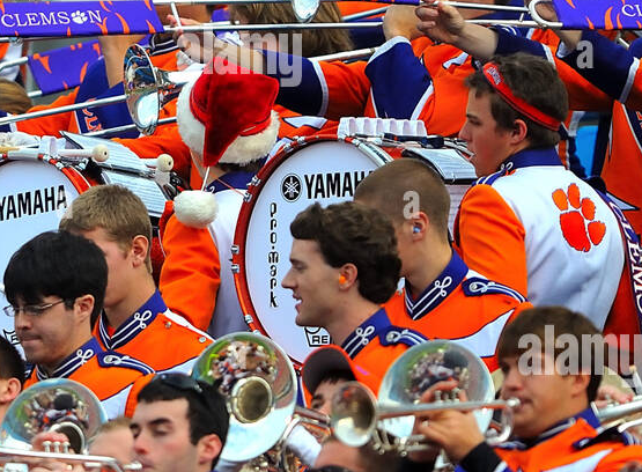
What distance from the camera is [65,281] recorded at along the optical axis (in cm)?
1364

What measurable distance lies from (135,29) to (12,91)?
2238mm

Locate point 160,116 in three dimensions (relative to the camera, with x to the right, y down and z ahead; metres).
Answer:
(-0.44, -0.33, 15.84)

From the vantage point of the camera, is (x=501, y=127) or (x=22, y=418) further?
(x=501, y=127)

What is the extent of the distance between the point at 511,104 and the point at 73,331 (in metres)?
1.28

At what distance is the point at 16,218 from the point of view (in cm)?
1532

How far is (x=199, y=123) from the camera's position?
14.9m

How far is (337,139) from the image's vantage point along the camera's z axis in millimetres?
14156

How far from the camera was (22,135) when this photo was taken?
15.6 meters

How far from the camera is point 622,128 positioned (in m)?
15.3

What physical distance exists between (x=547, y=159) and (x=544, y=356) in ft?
9.12

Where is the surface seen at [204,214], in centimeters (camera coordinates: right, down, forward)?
(-29, -5, 1451)

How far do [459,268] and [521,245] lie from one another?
1.00 ft

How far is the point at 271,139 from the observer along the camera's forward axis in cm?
1511

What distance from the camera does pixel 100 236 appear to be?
13989 millimetres

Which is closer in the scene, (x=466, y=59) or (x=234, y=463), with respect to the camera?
(x=234, y=463)

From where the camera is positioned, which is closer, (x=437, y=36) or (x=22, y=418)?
(x=22, y=418)

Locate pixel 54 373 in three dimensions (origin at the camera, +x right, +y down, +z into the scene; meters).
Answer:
(-0.63, 0.33, 13.71)

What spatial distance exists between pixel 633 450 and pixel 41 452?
4.35ft

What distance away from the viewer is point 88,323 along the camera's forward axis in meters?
13.7

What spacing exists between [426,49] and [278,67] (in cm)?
69
